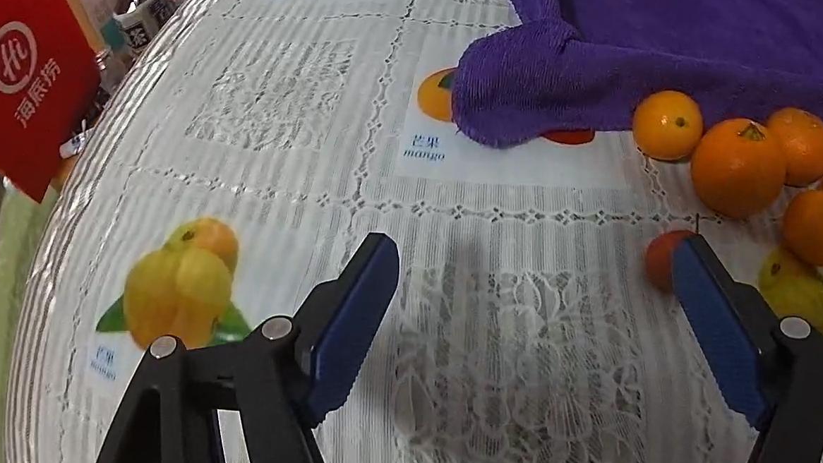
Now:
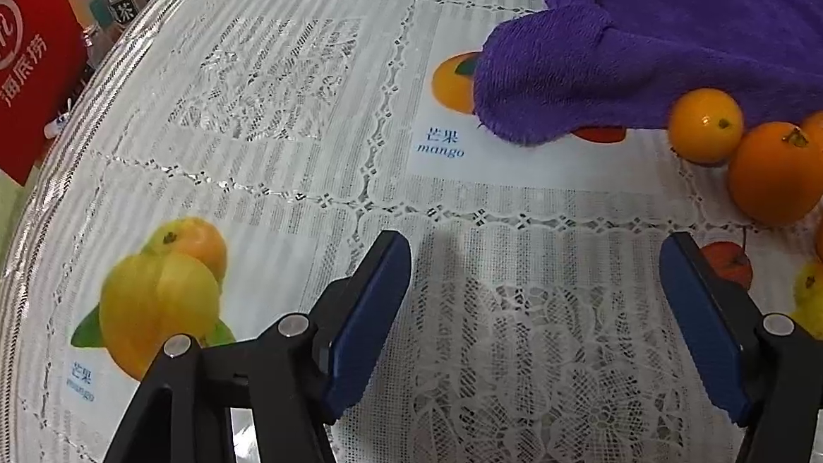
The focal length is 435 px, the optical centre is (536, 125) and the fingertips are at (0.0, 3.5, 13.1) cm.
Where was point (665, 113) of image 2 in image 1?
[630, 116]
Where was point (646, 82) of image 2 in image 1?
[610, 88]
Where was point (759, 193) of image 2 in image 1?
[721, 186]
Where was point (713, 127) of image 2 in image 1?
[670, 126]
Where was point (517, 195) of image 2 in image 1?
[491, 191]
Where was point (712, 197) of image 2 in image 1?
[676, 192]
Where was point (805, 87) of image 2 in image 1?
[766, 84]
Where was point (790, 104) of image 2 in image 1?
[753, 101]
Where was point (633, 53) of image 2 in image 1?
[593, 61]
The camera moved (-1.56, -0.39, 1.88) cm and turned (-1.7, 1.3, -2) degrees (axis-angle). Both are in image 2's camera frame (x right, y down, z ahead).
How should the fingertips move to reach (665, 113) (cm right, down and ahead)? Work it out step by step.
In image 1: (630, 116)
Lens distortion: small
Corrected for the turn = (630, 116) rotated by (1.7, -1.3, 2) degrees = (620, 106)
Shift in x = 620 - 665 = -45 px
Pixels from centre = 620 - 536 = 84 px
Depth = (focal length * move right - pixels from centre * move ahead) / shift = (435 * (-1.56) - 84 * 1.88) / (-45) = (-678.6 - 157.92) / (-45) = -836.52 / (-45) = 18.6 cm
Right of the camera: about 5.7 cm
Down from the camera: about -0.5 cm
Offset = (right, down, depth) - fingertips = (5.7, -0.5, 18.6) - (0.0, 3.5, 13.1) = (5.7, -4.0, 5.5) cm
Would the fingertips close on that exact spot? no
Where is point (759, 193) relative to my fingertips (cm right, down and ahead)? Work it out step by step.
In image 1: (721, 186)
Lens distortion: too large to triangulate
Depth: about 14.7 cm
Right of the camera: about 8.4 cm
Down from the camera: about 2.6 cm
Offset = (right, down, depth) - fingertips = (8.4, 2.6, 14.7) - (0.0, 3.5, 13.1) = (8.4, -0.9, 1.6) cm
Would the fingertips close on that exact spot? no
